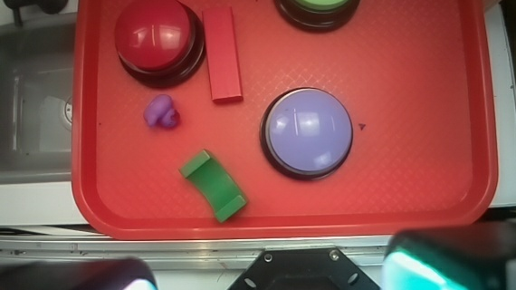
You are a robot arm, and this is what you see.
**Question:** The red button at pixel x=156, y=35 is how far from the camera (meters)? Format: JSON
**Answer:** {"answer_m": 0.260}

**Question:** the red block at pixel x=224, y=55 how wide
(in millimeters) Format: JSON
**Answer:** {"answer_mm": 30}

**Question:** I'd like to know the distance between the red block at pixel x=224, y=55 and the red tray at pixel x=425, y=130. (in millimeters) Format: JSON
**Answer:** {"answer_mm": 214}

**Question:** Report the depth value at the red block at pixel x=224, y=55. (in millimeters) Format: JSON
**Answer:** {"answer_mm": 284}

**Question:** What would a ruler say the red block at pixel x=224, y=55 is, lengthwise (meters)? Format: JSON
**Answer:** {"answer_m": 0.093}

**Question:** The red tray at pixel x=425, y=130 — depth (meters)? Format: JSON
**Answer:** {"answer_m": 0.297}

